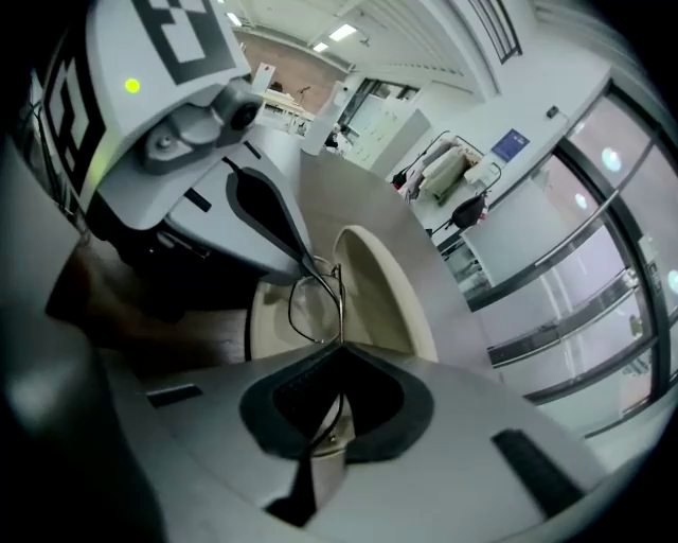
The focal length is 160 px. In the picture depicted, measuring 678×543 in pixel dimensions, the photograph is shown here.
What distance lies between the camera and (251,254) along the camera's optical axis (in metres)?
0.091

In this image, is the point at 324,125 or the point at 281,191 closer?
the point at 281,191

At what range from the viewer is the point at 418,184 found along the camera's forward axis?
5.935 feet

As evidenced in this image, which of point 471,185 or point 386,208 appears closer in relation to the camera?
point 386,208

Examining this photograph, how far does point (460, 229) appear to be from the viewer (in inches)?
73.17

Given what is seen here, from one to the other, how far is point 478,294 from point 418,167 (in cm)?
178.5

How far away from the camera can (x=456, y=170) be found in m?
1.369

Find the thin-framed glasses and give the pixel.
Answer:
(314, 303)

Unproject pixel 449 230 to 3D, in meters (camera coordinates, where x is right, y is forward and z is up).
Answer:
(1.443, 1.854, 0.473)

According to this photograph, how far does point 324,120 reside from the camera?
0.303 m

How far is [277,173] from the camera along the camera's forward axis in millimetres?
116

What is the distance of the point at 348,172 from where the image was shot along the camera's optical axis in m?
0.430

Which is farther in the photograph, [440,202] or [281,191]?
[440,202]

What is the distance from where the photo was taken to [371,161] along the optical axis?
242.4 cm

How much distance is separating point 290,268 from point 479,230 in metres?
2.472

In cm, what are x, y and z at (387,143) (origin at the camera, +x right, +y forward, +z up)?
(74.0, 211.9, 194.0)

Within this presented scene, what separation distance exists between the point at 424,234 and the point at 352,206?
10.93 inches

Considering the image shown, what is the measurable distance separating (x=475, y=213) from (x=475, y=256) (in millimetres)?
743
